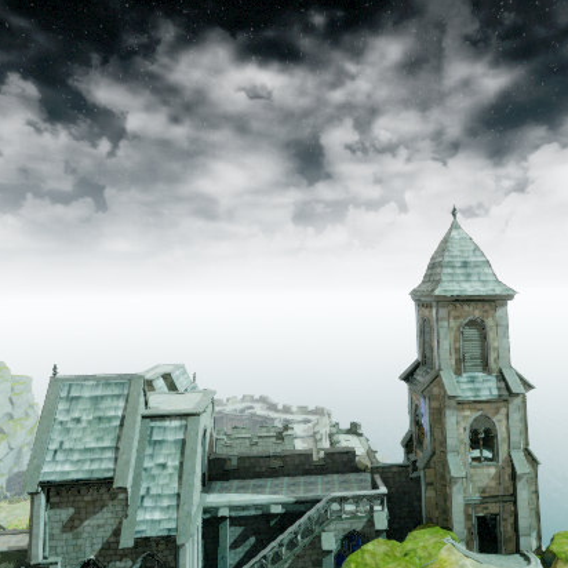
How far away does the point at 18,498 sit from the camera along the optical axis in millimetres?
77160

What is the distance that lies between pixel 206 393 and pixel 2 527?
4544cm

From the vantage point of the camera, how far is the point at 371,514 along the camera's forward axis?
2746 centimetres

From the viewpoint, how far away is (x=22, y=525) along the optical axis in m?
68.6

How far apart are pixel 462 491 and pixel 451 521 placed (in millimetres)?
1971

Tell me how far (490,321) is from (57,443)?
2751 centimetres

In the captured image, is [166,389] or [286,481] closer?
[286,481]

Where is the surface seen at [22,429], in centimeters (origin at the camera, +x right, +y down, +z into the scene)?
(-4483, 2543, 8445)

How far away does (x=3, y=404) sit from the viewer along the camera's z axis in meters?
85.2

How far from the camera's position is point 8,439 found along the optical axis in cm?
8235

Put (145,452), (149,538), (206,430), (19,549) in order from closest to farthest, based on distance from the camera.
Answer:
(149,538), (145,452), (206,430), (19,549)

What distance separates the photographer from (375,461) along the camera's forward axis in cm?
4407

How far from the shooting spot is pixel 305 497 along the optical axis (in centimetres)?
3019

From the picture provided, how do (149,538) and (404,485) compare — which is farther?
(404,485)

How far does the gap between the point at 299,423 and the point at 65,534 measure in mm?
53622

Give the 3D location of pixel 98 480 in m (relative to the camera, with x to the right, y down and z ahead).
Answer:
(-10.10, 10.99, 26.75)

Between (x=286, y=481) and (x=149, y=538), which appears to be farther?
(x=286, y=481)

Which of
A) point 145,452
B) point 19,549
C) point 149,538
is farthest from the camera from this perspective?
point 19,549

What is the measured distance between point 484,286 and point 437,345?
511 cm

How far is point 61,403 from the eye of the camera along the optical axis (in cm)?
2872

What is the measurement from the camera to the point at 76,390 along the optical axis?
2899 cm

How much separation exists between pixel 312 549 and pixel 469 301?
712 inches

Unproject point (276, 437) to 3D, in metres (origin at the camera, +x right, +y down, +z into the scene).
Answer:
(-0.48, 18.66, 55.09)
